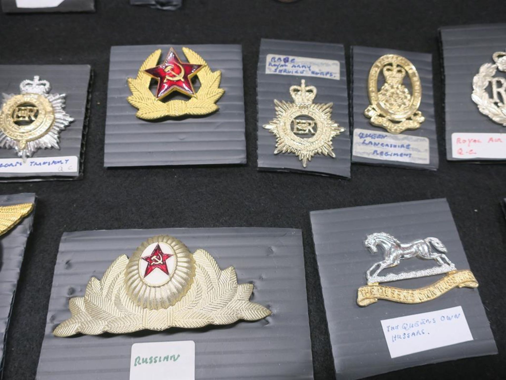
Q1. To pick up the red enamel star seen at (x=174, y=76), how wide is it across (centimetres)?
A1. 2.7

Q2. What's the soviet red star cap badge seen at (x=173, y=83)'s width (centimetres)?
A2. 4.2

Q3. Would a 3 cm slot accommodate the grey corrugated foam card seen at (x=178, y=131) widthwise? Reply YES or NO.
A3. NO.

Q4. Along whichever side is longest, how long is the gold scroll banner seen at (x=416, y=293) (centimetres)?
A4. 5.0

